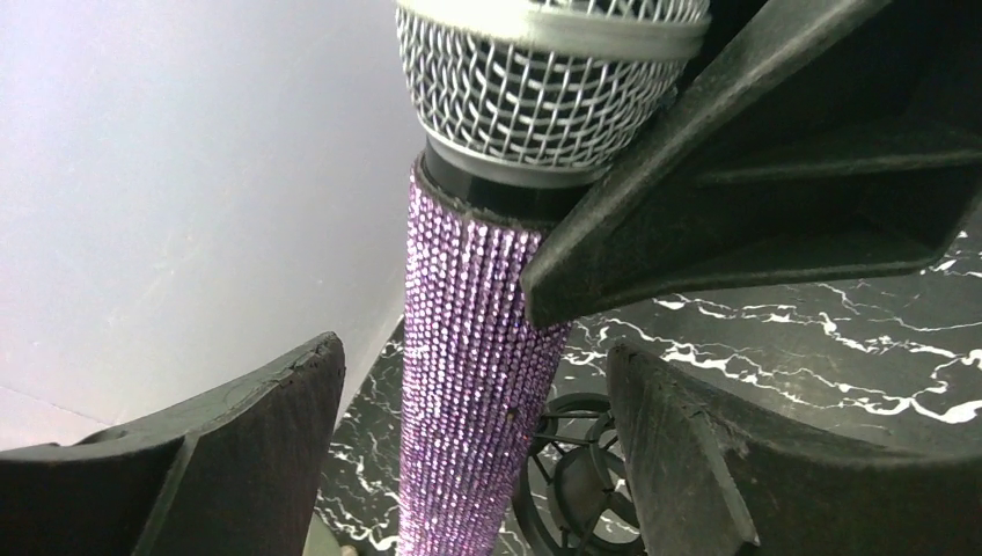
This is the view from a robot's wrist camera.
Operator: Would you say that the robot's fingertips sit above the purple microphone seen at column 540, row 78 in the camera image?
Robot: No
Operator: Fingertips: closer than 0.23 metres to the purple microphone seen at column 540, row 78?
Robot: Yes
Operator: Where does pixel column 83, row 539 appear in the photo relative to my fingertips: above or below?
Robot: Below
